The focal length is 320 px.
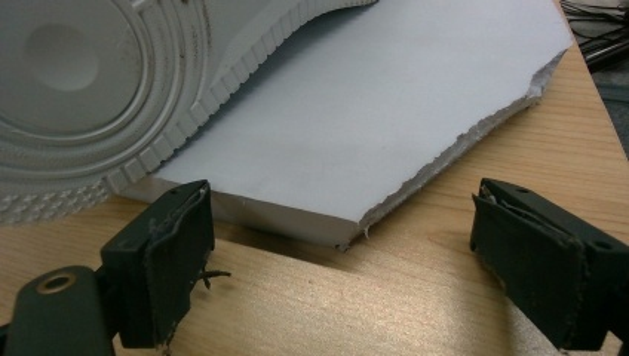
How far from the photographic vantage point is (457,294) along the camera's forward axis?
3.68 inches

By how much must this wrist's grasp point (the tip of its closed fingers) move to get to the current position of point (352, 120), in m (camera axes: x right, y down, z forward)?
(0.005, -0.027, 0.004)

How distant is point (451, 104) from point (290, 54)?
0.074 meters

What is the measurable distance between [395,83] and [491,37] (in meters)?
0.056

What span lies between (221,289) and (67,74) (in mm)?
69

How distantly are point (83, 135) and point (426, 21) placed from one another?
0.497 ft

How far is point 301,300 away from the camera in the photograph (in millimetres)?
95

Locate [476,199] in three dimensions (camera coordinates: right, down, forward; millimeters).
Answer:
(42, 6, 83)

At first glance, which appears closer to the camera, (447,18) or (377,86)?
(377,86)

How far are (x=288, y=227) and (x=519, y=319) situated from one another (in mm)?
71

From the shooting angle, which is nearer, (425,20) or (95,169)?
(95,169)

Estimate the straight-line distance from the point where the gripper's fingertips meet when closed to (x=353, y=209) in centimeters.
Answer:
2.1

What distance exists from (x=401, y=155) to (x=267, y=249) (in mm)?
53

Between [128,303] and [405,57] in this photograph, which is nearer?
[128,303]

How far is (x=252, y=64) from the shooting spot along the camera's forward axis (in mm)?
117

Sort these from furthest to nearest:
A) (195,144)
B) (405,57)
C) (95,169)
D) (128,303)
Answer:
(405,57) → (195,144) → (95,169) → (128,303)

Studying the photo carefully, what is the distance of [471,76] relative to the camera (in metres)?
0.128

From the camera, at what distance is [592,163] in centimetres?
12.0

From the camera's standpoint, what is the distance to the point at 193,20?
0.091 meters

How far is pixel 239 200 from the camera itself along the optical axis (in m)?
0.101

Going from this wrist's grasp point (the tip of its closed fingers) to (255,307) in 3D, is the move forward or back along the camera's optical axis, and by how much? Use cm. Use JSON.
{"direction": "back", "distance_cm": 1.8}

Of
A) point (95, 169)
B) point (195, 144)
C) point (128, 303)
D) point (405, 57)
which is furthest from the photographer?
point (405, 57)

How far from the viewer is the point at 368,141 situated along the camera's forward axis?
109 millimetres

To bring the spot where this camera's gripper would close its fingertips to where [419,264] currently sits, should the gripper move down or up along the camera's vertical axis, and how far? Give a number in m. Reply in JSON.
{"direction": "down", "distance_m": 0.021}

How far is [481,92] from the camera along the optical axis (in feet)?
0.397

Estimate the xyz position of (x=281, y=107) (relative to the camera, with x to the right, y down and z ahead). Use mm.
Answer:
(-12, -27, 123)

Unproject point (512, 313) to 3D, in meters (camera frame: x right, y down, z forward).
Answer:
(0.056, 0.038, 0.089)
